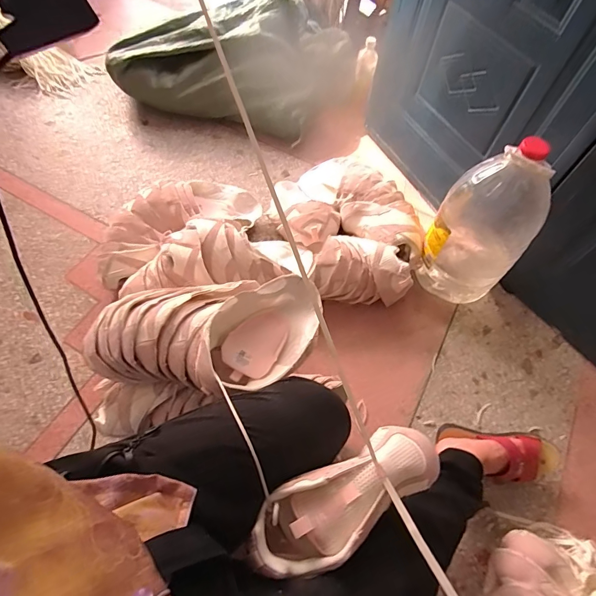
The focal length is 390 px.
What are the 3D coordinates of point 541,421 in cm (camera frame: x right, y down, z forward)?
(54.5, 27.6, 86.5)

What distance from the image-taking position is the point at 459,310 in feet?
3.230

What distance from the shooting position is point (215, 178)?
1162 millimetres

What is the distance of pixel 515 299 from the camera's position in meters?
1.007

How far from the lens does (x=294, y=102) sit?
1181 mm

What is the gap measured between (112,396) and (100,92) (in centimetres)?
110.9

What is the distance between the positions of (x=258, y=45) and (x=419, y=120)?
530 mm

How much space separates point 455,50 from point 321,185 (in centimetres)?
45.1

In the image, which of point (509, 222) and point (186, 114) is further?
point (186, 114)

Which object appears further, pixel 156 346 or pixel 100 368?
pixel 100 368

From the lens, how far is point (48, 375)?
2.746ft

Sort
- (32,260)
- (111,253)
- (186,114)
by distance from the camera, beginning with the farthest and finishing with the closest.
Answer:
1. (186,114)
2. (32,260)
3. (111,253)

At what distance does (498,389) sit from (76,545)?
35.93 inches

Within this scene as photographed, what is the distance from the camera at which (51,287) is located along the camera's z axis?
0.947 meters

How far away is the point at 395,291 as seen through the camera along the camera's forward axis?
2.924 ft

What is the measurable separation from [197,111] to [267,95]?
0.238 meters

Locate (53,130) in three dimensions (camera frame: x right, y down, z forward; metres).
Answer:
(-0.755, -0.516, 1.192)

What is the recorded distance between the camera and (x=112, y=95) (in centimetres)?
129.6

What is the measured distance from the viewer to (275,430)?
18.12 inches

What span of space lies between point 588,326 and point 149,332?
37.46 inches

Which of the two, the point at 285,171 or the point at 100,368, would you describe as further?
the point at 285,171

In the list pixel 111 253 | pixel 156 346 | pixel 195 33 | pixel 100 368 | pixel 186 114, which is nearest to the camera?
pixel 156 346

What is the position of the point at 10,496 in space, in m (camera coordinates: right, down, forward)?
(-0.145, 0.100, 0.195)
